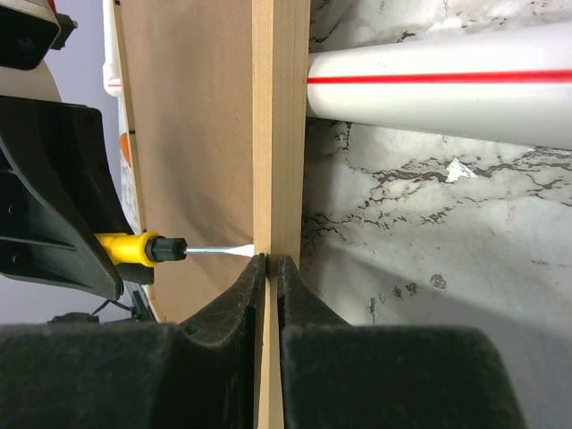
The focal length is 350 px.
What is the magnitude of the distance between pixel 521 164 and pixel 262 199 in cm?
8.8

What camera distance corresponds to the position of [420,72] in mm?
89

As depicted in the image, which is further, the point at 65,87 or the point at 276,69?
the point at 65,87

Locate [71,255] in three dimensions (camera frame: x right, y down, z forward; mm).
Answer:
(-121, 21, 194)

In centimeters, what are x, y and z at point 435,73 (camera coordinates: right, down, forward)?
(3.6, -3.6, 8.6)

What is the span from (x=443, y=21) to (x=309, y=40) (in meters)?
0.07

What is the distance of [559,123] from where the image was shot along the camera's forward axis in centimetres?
7.1

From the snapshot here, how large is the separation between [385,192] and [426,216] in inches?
0.80

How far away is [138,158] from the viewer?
357 millimetres

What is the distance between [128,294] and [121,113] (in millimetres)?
342

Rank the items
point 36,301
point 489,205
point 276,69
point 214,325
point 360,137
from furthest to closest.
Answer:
point 36,301 → point 360,137 → point 276,69 → point 489,205 → point 214,325

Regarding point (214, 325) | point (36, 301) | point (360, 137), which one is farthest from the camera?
point (36, 301)

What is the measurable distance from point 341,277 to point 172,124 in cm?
17.6

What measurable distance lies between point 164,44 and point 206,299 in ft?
0.61

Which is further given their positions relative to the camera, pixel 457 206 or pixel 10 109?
pixel 10 109

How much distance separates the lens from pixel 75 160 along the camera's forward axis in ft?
0.70

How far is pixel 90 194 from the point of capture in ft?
0.70

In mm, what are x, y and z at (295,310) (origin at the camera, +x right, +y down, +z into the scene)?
(2, 23, 88)

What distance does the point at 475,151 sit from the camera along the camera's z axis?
0.10 m

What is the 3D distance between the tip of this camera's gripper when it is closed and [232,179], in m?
0.06

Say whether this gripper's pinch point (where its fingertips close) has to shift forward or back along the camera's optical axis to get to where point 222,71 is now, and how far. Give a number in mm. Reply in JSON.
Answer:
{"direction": "forward", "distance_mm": 33}

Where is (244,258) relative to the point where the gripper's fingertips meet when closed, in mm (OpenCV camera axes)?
(-18, 3, 42)

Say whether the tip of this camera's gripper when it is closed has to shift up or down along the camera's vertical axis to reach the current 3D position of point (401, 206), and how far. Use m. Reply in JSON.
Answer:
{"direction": "up", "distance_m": 0.024}

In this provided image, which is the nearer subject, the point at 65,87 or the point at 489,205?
the point at 489,205

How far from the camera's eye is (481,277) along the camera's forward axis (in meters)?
0.11

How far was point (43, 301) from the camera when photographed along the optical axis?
769mm

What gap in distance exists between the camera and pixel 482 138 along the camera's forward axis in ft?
0.32
